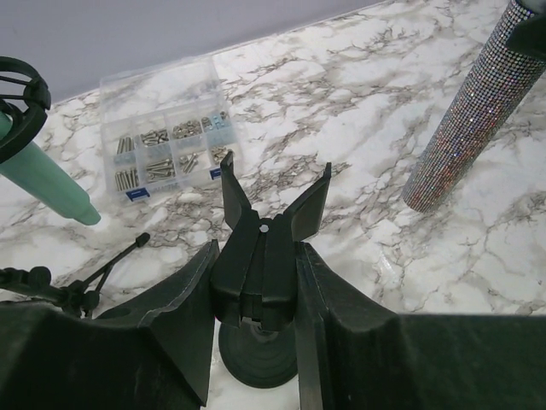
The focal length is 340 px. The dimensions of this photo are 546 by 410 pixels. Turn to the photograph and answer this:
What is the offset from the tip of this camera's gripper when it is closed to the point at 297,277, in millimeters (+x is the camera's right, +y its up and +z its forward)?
(14, -5, -32)

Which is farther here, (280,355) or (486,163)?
(486,163)

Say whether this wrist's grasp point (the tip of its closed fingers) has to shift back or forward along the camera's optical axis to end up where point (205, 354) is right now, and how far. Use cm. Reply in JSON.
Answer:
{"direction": "back", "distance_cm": 4.6}

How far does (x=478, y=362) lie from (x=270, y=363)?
1.311 feet

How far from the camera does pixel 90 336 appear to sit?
42 millimetres

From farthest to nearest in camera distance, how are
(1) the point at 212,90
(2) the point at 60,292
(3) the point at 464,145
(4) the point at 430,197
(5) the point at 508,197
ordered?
(1) the point at 212,90 → (5) the point at 508,197 → (2) the point at 60,292 → (4) the point at 430,197 → (3) the point at 464,145

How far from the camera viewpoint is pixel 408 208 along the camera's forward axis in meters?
0.494

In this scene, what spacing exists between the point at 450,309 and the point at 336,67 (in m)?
0.454

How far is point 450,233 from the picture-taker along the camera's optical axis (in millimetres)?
476

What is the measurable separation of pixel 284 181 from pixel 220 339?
242 mm

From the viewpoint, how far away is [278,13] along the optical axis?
2.098ft

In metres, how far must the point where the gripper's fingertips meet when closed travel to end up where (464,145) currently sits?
0.196

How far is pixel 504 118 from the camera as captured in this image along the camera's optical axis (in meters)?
0.229

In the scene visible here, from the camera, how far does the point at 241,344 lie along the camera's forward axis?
15.70 inches

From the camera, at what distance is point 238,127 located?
0.559 m

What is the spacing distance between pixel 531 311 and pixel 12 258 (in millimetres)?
702

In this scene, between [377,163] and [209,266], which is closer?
[209,266]

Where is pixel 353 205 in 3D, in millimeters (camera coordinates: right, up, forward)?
(116, 6, 495)

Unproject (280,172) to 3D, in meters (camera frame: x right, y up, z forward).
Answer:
(0.008, 0.056, 0.520)

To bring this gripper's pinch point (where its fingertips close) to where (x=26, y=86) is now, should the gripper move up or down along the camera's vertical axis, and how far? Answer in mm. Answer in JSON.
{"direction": "up", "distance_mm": 100}

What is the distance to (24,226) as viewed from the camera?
48.0 cm

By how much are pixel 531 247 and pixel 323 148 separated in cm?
33.1

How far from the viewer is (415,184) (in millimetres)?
309

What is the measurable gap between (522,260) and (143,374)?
1.792ft

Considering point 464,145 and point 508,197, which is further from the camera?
point 508,197

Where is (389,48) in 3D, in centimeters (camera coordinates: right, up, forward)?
(22.2, 31.3, 64.6)

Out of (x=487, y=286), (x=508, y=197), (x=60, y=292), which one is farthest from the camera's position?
(x=508, y=197)
